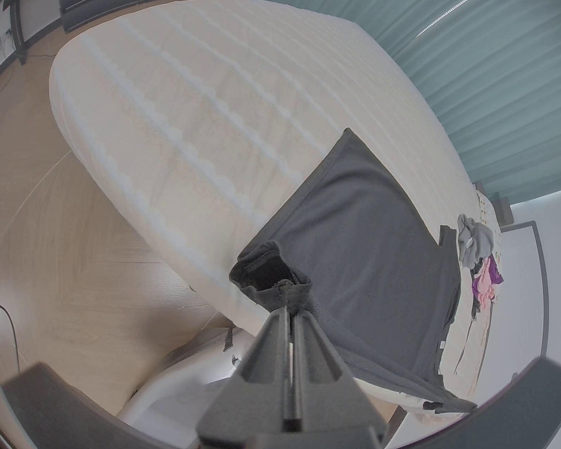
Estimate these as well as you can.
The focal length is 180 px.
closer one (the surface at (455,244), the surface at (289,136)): the surface at (289,136)
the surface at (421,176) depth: 415 mm
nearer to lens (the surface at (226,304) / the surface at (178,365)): the surface at (226,304)
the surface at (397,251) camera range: 294 mm
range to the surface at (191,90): 196 mm
